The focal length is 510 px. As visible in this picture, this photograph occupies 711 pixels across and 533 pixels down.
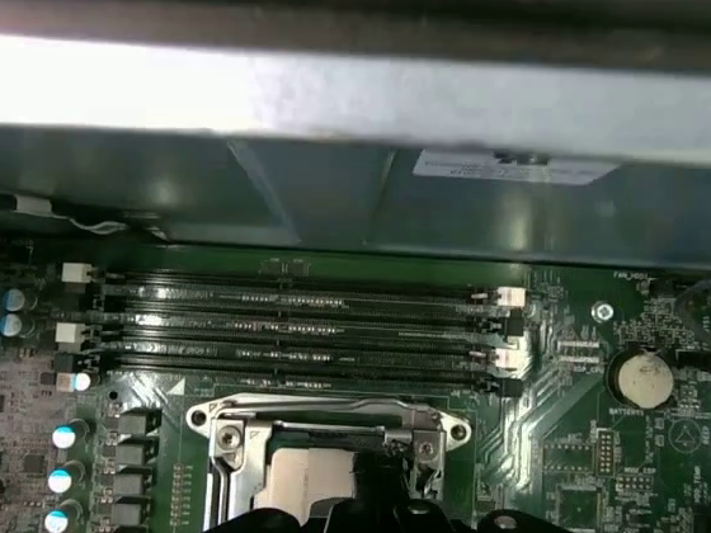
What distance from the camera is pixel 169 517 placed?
0.177m

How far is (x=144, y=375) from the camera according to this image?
0.182m

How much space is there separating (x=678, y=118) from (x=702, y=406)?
0.193 meters

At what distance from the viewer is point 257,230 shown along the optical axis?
0.537ft

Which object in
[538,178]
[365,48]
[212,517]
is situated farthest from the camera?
[212,517]

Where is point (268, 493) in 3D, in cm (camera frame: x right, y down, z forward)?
(-3.0, 7.9, 17.2)

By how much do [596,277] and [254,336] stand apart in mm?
129

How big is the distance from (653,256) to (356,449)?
12.1 centimetres

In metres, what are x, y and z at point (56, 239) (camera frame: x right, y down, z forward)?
(-0.112, -0.010, 0.186)

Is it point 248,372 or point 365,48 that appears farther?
point 248,372

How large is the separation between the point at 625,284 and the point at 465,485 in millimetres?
96

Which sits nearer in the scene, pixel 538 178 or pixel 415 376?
pixel 538 178

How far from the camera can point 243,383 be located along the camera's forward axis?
0.182 meters

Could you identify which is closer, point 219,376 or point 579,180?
point 579,180

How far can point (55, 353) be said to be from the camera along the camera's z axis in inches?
7.14

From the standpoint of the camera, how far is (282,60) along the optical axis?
0.038 metres

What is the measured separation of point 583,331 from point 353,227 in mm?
103

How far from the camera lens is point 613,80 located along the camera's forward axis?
0.126ft

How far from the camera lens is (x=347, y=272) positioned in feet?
0.610

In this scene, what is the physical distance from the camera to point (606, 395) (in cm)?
18.6

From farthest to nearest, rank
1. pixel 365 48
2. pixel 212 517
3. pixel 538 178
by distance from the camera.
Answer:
pixel 212 517, pixel 538 178, pixel 365 48

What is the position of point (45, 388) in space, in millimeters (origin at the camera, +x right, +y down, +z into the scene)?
(-114, 45, 180)

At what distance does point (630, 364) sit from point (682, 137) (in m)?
0.168
